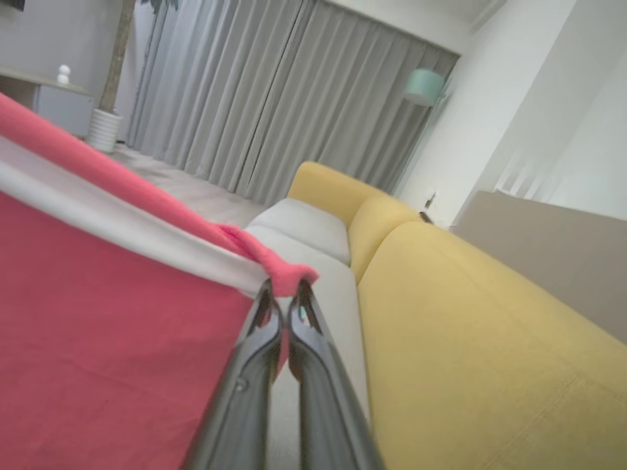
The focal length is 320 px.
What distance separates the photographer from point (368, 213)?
210.2 centimetres

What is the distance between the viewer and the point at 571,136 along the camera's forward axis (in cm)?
149.8

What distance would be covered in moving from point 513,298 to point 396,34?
3335 mm

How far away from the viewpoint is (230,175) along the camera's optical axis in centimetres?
354.2

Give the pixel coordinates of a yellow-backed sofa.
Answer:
(484,359)

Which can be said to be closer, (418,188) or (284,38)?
(418,188)

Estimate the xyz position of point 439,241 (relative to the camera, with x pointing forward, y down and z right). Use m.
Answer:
(1.009, 0.023, 0.378)

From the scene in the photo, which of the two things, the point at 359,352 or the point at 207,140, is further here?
the point at 207,140

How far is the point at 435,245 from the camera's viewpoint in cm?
98.0

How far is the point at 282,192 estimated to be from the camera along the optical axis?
139.99 inches

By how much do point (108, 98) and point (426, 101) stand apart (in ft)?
9.145

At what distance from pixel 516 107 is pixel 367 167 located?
1.991m

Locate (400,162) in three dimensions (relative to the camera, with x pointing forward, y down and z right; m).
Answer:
(3.447, -0.728, 0.872)

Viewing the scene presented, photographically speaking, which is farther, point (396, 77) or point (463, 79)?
point (396, 77)

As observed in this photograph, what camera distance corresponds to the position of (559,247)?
912 millimetres

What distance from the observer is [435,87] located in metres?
2.732

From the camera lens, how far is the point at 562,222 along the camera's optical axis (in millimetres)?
945

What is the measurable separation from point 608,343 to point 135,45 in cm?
401.7
